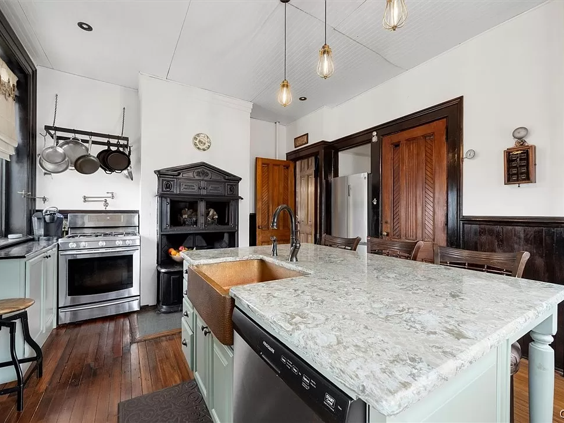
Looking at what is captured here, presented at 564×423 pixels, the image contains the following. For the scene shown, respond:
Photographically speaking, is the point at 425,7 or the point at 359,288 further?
the point at 425,7

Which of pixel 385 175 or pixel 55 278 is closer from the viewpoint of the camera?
pixel 55 278

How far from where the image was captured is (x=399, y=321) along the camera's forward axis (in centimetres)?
76

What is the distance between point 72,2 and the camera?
7.24ft

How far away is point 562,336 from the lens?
2050mm

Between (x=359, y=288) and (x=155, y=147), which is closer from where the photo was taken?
(x=359, y=288)

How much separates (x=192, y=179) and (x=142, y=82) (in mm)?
1358

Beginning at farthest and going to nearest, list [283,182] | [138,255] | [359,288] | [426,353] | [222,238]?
[283,182], [222,238], [138,255], [359,288], [426,353]

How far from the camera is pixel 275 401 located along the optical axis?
2.59 ft

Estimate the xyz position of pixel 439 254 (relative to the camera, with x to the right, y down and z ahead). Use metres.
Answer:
(1.04, 0.29, 1.76)

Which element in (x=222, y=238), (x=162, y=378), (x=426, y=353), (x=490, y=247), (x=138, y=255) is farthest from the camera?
(x=222, y=238)

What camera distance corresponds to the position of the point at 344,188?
4.07 meters

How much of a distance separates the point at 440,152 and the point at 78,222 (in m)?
4.34

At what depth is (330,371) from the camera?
1.85 ft

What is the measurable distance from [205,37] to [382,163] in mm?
2509

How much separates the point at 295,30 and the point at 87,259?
3223 millimetres

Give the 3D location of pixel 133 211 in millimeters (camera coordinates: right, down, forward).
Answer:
(-2062, -2, 3647)

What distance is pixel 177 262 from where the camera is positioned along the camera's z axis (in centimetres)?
346

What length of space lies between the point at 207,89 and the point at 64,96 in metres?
1.78

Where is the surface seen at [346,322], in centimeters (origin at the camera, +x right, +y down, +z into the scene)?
(18, 31, 75)

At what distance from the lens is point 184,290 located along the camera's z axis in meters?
2.01

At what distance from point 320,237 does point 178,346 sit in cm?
262

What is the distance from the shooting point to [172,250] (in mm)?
3494
